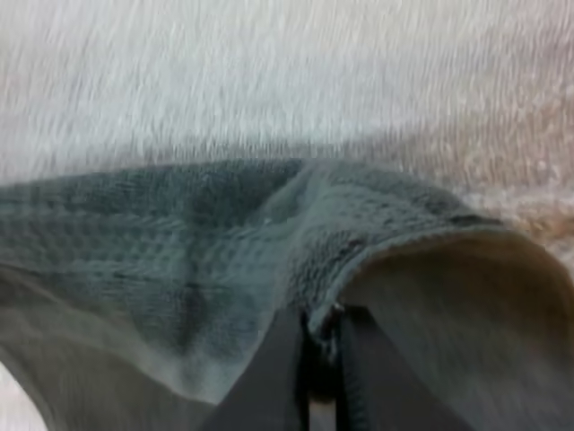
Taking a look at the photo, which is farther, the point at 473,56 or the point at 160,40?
the point at 160,40

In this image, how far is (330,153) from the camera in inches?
10.37

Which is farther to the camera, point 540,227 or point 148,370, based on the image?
point 148,370

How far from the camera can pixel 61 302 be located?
12.99 inches

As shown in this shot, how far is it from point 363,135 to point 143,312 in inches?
6.21

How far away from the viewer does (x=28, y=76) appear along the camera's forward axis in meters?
0.34

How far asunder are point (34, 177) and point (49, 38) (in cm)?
8.4

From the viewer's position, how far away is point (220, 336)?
29.3cm

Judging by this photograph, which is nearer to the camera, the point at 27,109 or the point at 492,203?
the point at 492,203

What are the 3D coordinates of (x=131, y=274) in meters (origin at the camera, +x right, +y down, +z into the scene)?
(-0.092, 0.029, 0.312)

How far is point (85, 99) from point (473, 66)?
0.21m

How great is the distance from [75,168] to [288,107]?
0.456 ft

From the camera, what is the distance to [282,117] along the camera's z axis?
272 millimetres

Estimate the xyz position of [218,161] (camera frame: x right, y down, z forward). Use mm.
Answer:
(-40, -33, 292)

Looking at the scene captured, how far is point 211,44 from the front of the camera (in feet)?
0.94

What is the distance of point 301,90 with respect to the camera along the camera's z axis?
0.879 feet

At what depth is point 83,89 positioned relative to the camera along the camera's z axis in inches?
12.56

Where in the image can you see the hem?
(359, 260)
